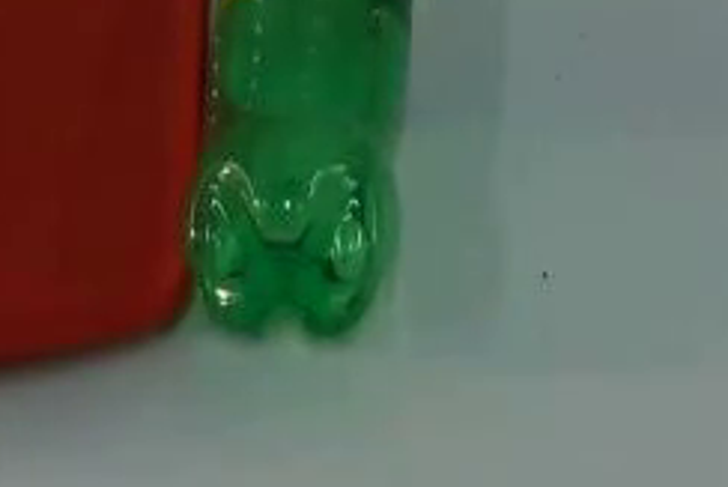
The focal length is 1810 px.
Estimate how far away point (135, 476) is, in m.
0.488
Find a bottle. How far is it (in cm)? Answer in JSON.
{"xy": [290, 216], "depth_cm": 48.1}
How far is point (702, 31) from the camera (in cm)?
59.3
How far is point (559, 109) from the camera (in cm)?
57.3
